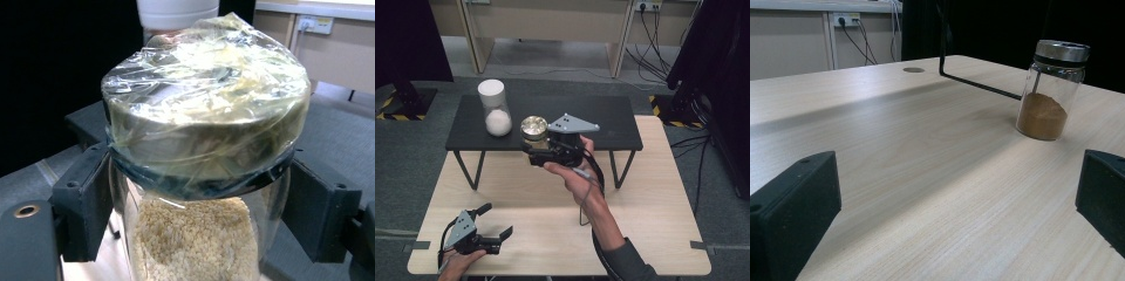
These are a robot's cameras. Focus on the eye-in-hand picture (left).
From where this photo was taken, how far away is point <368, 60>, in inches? 53.3
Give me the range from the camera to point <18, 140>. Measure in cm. 113.9
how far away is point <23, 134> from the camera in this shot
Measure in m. 1.137
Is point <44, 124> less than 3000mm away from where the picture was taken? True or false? True
